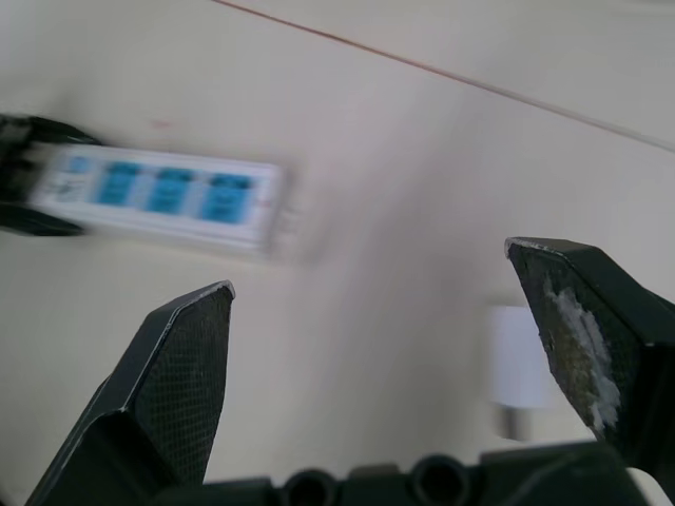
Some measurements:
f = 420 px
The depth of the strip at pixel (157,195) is twenty-five centimetres.
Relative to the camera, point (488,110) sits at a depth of twenty-seven centimetres.
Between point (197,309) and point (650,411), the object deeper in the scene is point (197,309).
